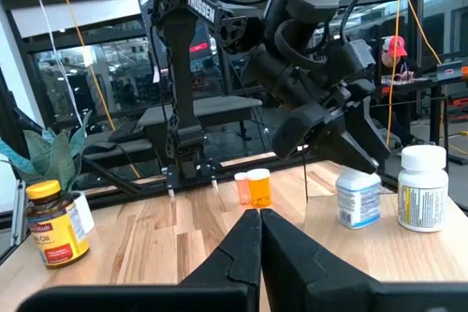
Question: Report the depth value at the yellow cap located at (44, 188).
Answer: It's about 462 millimeters away.

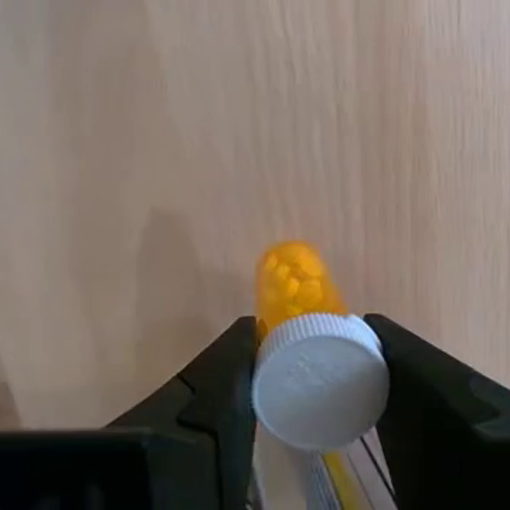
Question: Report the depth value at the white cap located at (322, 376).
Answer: It's about 82 millimeters away.

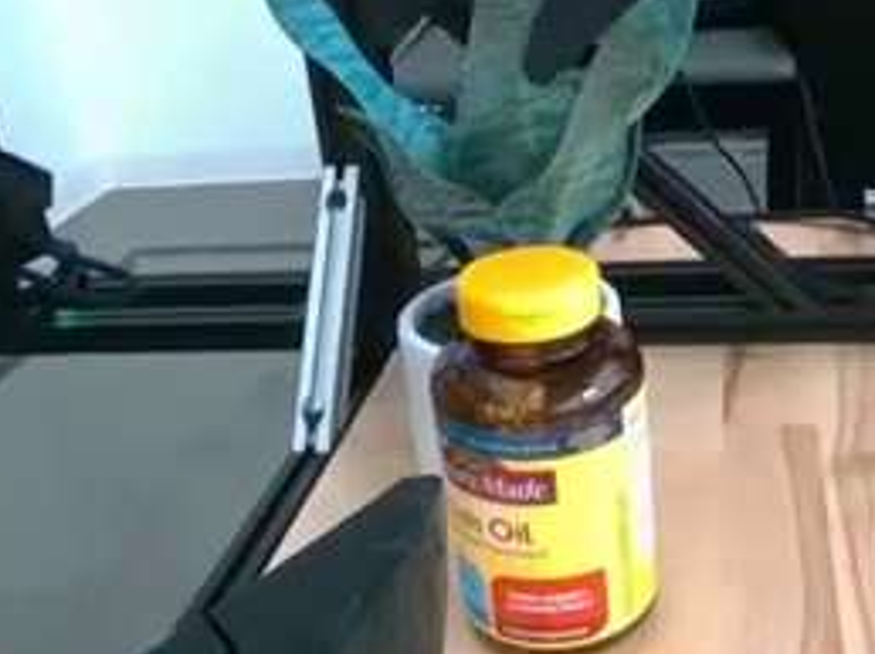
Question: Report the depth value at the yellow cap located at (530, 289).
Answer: It's about 336 millimeters away.

